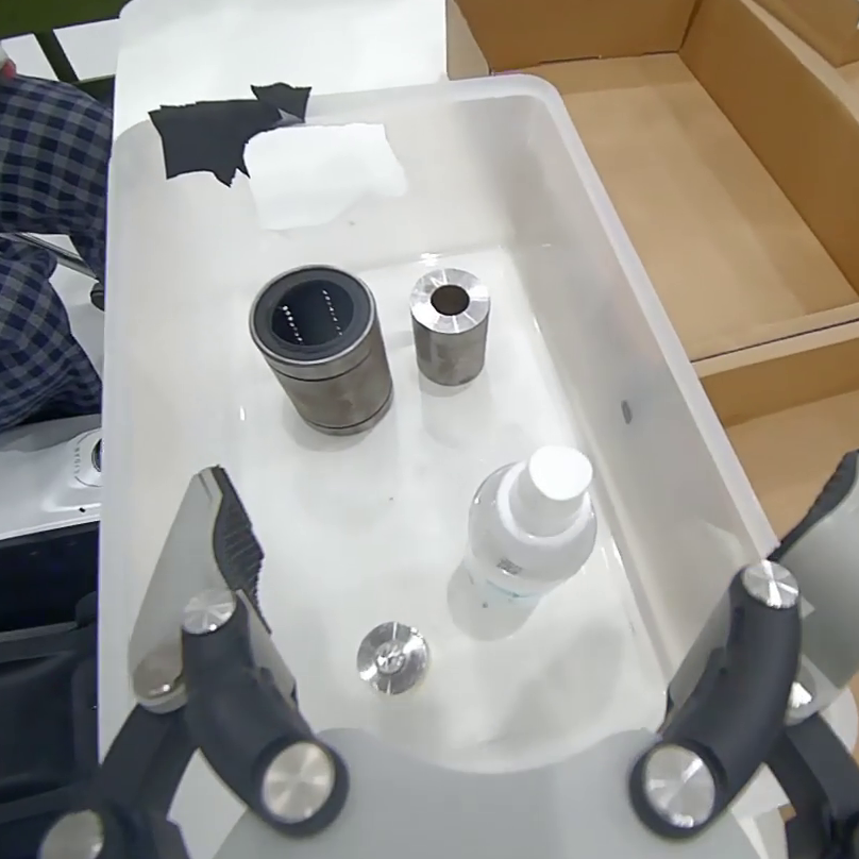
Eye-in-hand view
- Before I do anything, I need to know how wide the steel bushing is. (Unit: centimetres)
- 3.4 centimetres.
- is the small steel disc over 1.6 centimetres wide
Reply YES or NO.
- YES.
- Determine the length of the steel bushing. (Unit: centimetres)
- 6.1 centimetres.
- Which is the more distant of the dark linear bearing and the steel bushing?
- The steel bushing.
